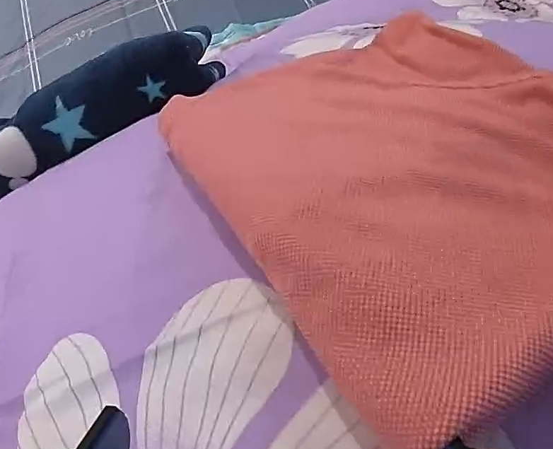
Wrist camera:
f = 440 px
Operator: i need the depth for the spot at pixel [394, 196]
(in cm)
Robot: 15.9 centimeters
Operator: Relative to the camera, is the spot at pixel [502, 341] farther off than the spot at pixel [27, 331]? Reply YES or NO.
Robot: NO
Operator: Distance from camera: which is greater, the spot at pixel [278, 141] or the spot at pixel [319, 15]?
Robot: the spot at pixel [319, 15]
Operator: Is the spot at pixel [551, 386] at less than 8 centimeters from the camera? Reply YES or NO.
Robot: NO
